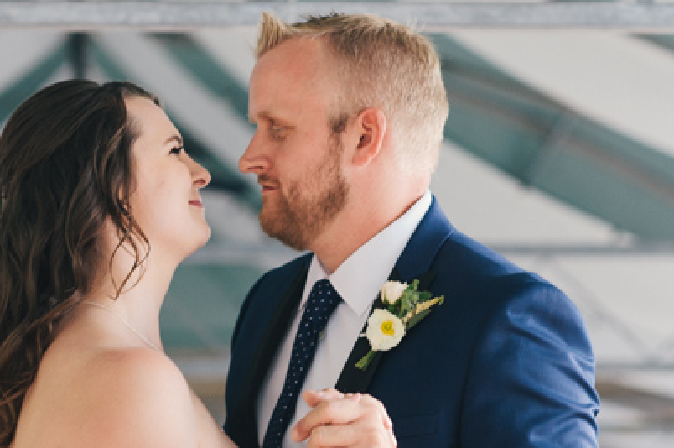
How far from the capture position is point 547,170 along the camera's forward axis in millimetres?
8689

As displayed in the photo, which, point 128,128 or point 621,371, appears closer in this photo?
point 128,128

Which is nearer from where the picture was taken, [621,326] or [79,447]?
[79,447]

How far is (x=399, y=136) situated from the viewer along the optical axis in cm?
208

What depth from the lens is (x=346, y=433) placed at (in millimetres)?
1499

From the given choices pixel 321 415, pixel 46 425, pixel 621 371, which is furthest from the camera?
pixel 621 371

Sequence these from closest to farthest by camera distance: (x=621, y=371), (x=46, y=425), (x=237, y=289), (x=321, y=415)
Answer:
(x=321, y=415) → (x=46, y=425) → (x=621, y=371) → (x=237, y=289)

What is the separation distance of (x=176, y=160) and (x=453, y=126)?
6.50m

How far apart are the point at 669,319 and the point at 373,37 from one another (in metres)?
8.03

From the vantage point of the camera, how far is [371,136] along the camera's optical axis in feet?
6.74

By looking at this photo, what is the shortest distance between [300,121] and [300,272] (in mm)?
359

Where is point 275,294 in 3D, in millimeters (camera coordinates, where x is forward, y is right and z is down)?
(2377, -97, 112)

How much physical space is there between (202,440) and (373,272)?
0.34 m

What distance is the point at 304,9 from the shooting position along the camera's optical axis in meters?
4.40

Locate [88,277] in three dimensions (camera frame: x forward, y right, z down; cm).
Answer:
(197, -33, 7)

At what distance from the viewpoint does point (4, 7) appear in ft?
14.0

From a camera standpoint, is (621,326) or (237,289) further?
(237,289)

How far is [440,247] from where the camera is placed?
6.62 ft

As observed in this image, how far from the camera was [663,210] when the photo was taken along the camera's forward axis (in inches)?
344

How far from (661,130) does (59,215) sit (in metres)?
5.07

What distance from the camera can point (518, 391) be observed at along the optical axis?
176cm

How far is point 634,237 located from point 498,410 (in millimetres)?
7507

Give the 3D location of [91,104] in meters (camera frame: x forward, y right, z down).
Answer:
(2.03, -0.33, -0.16)
